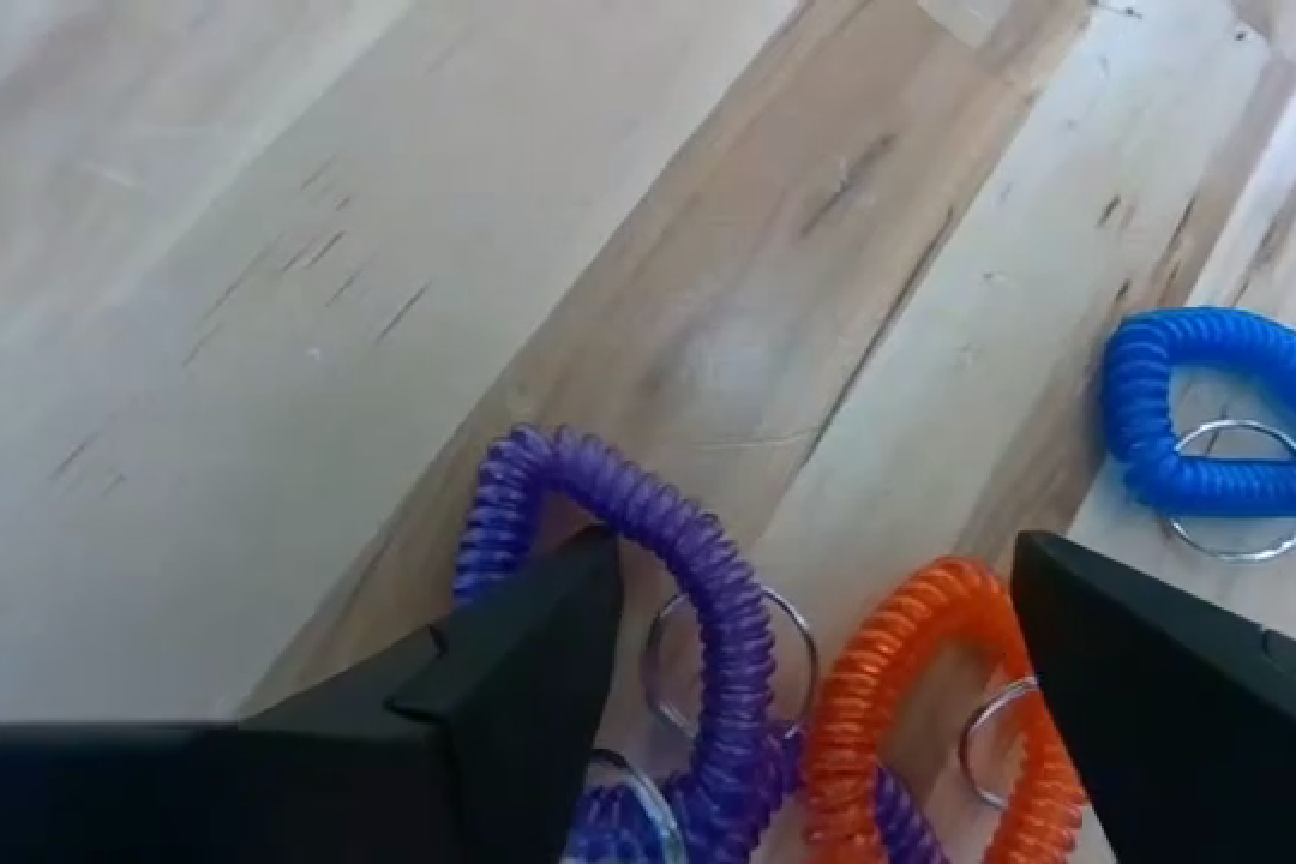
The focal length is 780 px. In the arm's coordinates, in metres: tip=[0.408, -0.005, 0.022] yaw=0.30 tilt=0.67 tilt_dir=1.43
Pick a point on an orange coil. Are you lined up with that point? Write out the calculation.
Orange coil: pixel (915, 697)
Going straight down, the gripper lands at: (792, 577)
Gap right in the image ≈ 0.020 m
Gap up in the image ≈ -0.018 m
Image right, in the arm's axes = (cos(yaw), sin(yaw)) = (cos(0.30), sin(0.30)) = (0.955, 0.296)
Image up, in the arm's axes = (-sin(yaw), cos(yaw)) = (-0.296, 0.955)
Move = gap right · image right + gap up · image up = 0.020 · (0.955, 0.296) + (-0.018) · (-0.296, 0.955) = (0.024, -0.011) m
New position = tip + move = (0.408, -0.005) + (0.024, -0.011) = (0.432, -0.016) m
Length of the move = √(0.024² + (-0.011)²) = 0.026 m
Lined up (within 0.02 m)? 0.026 ≥ 0.02, so no
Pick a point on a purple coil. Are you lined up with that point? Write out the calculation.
Purple coil: pixel (735, 639)
Going straight down, the gripper lands at: (792, 577)
Gap right in the image ≈ -0.013 m
Gap up in the image ≈ -0.009 m
Image right, in the arm's axes = (cos(yaw), sin(yaw)) = (cos(0.30), sin(0.30)) = (0.955, 0.296)
Image up, in the arm's axes = (-sin(yaw), cos(yaw)) = (-0.296, 0.955)
Move = gap right · image right + gap up · image up = -0.013 · (0.955, 0.296) + (-0.009) · (-0.296, 0.955) = (-0.010, -0.012) m
New position = tip + move = (0.408, -0.005) + (-0.010, -0.012) = (0.398, -0.017) m
Length of the move = √((-0.010)² + (-0.012)²) = 0.016 m
Lined up (within 0.02 m)? 0.016 < 0.02, so yes
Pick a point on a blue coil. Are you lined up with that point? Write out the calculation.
Blue coil: pixel (1237, 414)
Going straight down, the gripper lands at: (792, 577)
Gap right in the image ≈ 0.084 m
Gap up in the image ≈ 0.029 m
Image right, in the arm's axes = (cos(yaw), sin(yaw)) = (cos(0.30), sin(0.30)) = (0.955, 0.296)
Image up, in the arm's axes = (-sin(yaw), cos(yaw)) = (-0.296, 0.955)
Move = gap right · image right + gap up · image up = 0.084 · (0.955, 0.296) + 0.029 · (-0.296, 0.955) = (0.072, 0.053) m
New position = tip + move = (0.408, -0.005) + (0.072, 0.053) = (0.480, 0.048) m
Length of the move = √(0.072² + 0.053²) = 0.089 m
Lined up (within 0.02 m)? 0.089 ≥ 0.02, so no
